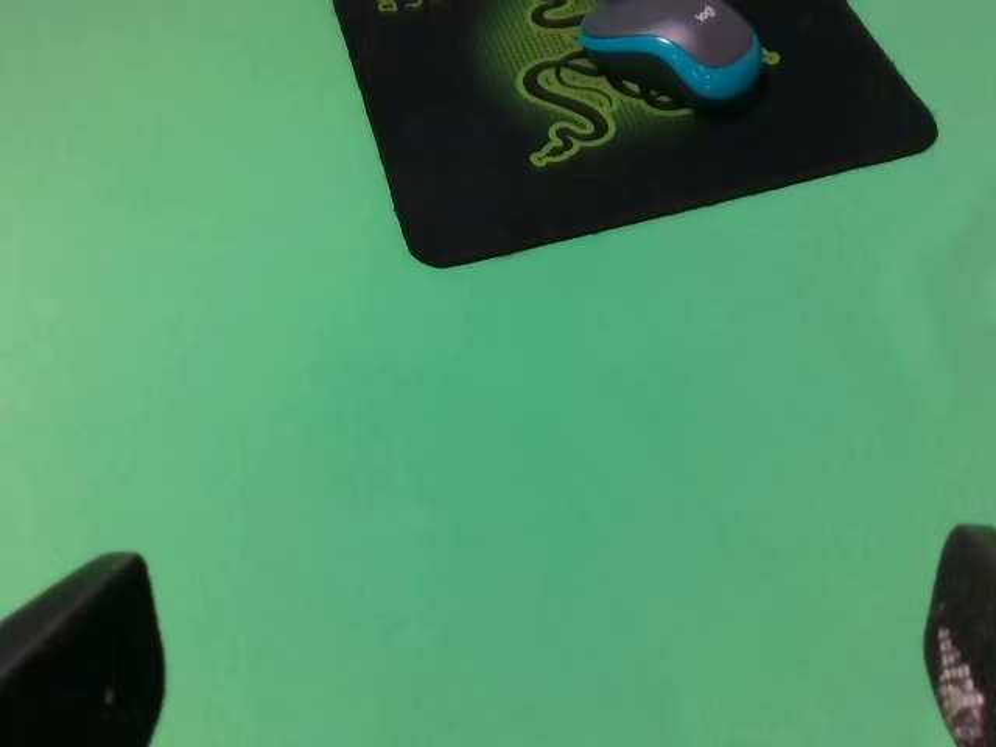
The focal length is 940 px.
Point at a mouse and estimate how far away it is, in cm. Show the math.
Pixel: (693, 50)
Endpoints: (587, 54), (761, 54)
Size in the image = 761 - 587 = 174 px
Physical size: about 8.8 cm
Depth = focal length * physical size / size in the image = 940 * 8.8 / 174 = 47.5 cm
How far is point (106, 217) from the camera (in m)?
0.46
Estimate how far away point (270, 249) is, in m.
0.45
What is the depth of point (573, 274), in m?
0.44
